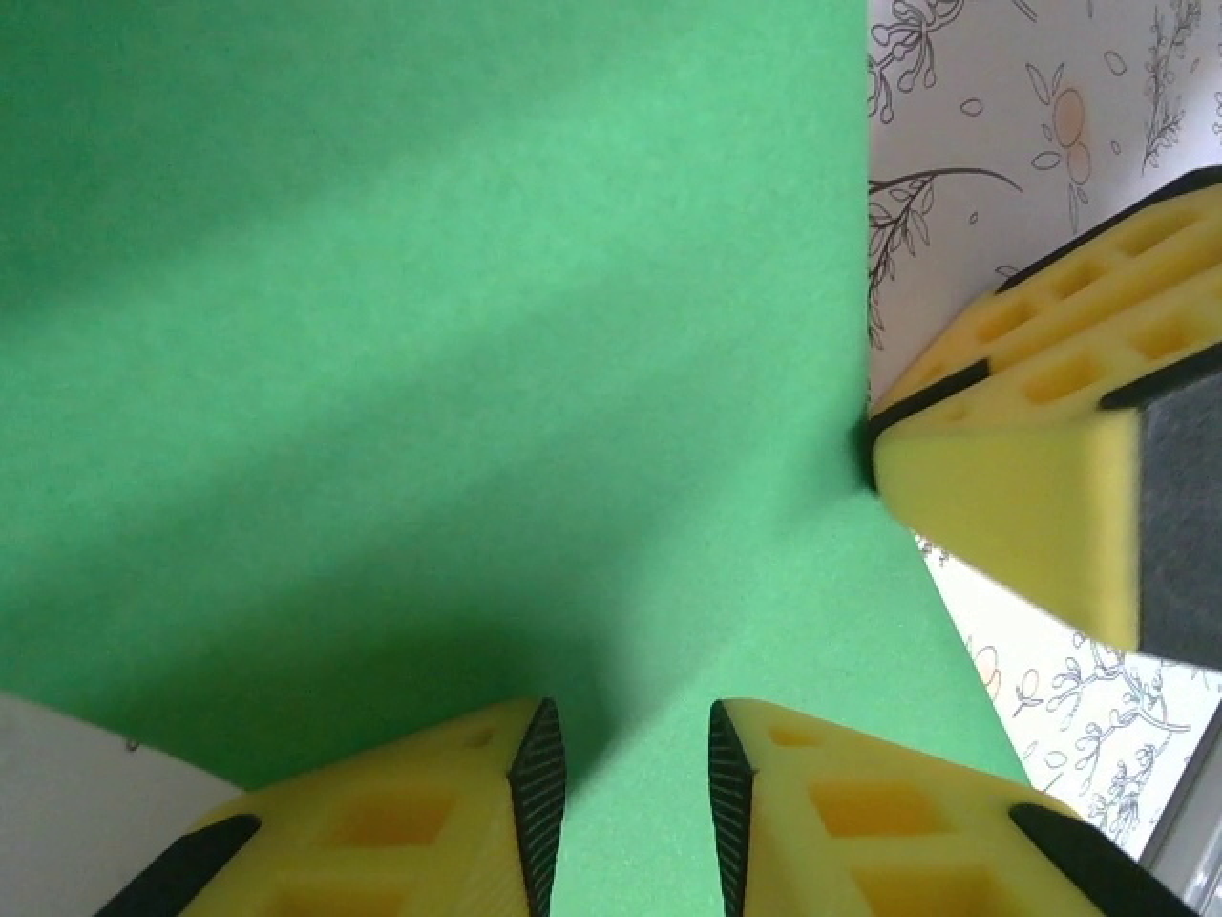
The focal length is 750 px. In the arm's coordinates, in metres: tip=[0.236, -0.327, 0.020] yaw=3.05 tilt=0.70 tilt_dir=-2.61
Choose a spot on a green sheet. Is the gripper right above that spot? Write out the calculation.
Green sheet: pixel (434, 323)
Spot straight below the gripper: (600, 712)
Offset right in the image ≈ -0.023 m
Offset up in the image ≈ 0.050 m
Image right, in the arm's axes = (cos(yaw), sin(yaw)) = (cos(3.05), sin(3.05)) = (-0.996, 0.091)
Image up, in the arm's axes = (-sin(yaw), cos(yaw)) = (-0.091, -0.996)
Move = offset right × image right + offset up × image up = -0.023 × (-0.996, 0.091) + 0.050 × (-0.091, -0.996) = (0.018, -0.052) m
Target = tip + move = (0.236, -0.327) + (0.018, -0.052) = (0.254, -0.379) m
Distance to move = √(0.018² + (-0.052)²) = 0.055 m
Lined up (within 0.02 m)? 0.055 ≥ 0.02, so no
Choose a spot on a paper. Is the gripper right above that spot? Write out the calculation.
Paper: pixel (1028, 115)
Spot straight below the gripper: (600, 712)
Offset right in the image ≈ 0.099 m
Offset up in the image ≈ 0.098 m
Image right, in the arm's axes = (cos(yaw), sin(yaw)) = (cos(3.05), sin(3.05)) = (-0.996, 0.091)
Image up, in the arm's axes = (-sin(yaw), cos(yaw)) = (-0.091, -0.996)
Move = offset right × image right + offset up × image up = 0.099 × (-0.996, 0.091) + 0.098 × (-0.091, -0.996) = (-0.108, -0.089) m
Target = tip + move = (0.236, -0.327) + (-0.108, -0.089) = (0.128, -0.416) m
Distance to move = √((-0.108)² + (-0.089)²) = 0.140 m
Lined up (within 0.02 m)? 0.140 ≥ 0.02, so no
